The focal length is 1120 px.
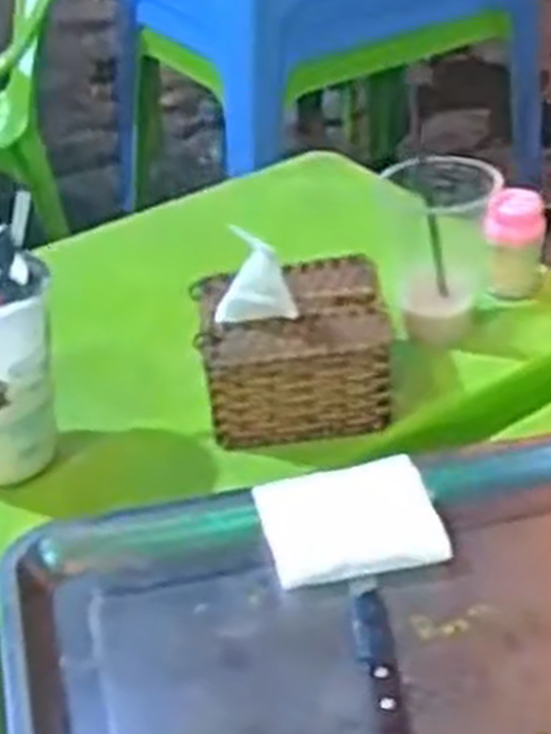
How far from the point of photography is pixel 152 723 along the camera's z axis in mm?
586

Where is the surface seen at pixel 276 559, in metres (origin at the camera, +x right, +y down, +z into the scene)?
(0.000, 0.119, 0.680)

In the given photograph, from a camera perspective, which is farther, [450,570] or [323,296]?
[323,296]

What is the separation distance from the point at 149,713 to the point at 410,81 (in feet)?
6.963

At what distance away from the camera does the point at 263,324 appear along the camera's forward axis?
2.556 ft

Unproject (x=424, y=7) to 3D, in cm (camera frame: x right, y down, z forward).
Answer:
(23.3, -55.9, 184.3)

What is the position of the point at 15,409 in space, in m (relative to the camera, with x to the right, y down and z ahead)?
(-0.169, 0.029, 0.727)

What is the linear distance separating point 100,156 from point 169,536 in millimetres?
2114

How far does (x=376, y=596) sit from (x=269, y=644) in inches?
2.93

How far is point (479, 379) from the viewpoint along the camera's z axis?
0.860 meters

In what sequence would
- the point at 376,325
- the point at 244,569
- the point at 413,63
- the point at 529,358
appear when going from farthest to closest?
the point at 413,63 > the point at 529,358 > the point at 376,325 > the point at 244,569

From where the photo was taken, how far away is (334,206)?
1.047 meters

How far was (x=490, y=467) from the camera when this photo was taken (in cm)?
73.6

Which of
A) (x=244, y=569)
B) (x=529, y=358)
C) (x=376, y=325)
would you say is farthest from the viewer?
(x=529, y=358)

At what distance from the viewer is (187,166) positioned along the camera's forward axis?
275.7 centimetres

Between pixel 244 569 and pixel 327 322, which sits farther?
pixel 327 322

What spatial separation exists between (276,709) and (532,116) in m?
1.682

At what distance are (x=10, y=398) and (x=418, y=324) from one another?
329 millimetres

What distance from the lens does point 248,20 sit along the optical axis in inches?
67.18

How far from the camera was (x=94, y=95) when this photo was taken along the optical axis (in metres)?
2.629

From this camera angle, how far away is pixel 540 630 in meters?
0.656

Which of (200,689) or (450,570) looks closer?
(200,689)

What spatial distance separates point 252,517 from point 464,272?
1.034 feet
